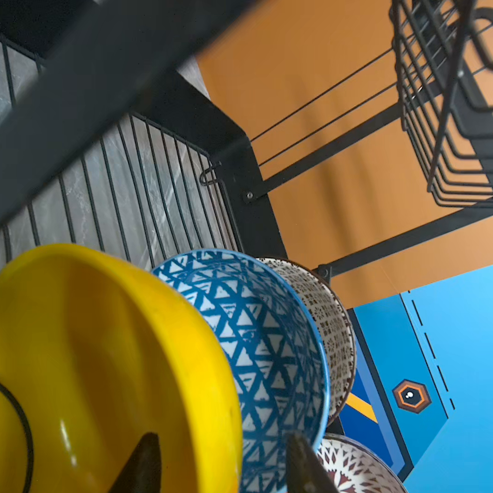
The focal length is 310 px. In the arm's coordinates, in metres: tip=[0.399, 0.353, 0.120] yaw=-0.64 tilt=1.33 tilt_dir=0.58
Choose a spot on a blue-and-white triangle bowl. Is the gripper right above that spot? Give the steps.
Blue-and-white triangle bowl: at (268, 368)
Spot straight below the gripper: (108, 471)
Error right in the image ≈ 0.044 m
Error up in the image ≈ 0.043 m
Image right, in the arm's axes = (cos(yaw), sin(yaw)) = (cos(-0.64), sin(-0.64)) = (0.802, -0.597)
Image up, in the arm's axes = (-sin(yaw), cos(yaw)) = (0.597, 0.802)
Move = error right × image right + error up × image up = 0.044 × (0.802, -0.597) + 0.043 × (0.597, 0.802) = (0.061, 0.008) m
Goal = tip + move = (0.399, 0.353) + (0.061, 0.008) = (0.460, 0.361) m
Length of the move = √(0.061² + 0.008²) = 0.062 m
Lined up (within 0.02 m)? 0.062 ≥ 0.02, so no
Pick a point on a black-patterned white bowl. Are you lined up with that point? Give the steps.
Black-patterned white bowl: at (330, 328)
Spot straight below the gripper: (108, 471)
Error right in the image ≈ 0.084 m
Error up in the image ≈ 0.075 m
Image right, in the arm's axes = (cos(yaw), sin(yaw)) = (cos(-0.64), sin(-0.64)) = (0.802, -0.597)
Image up, in the arm's axes = (-sin(yaw), cos(yaw)) = (0.597, 0.802)
Move = error right × image right + error up × image up = 0.084 × (0.802, -0.597) + 0.075 × (0.597, 0.802) = (0.112, 0.010) m
Goal = tip + move = (0.399, 0.353) + (0.112, 0.010) = (0.511, 0.363) m
Length of the move = √(0.112² + 0.010²) = 0.112 m
Lined up (within 0.02 m)? 0.112 ≥ 0.02, so no
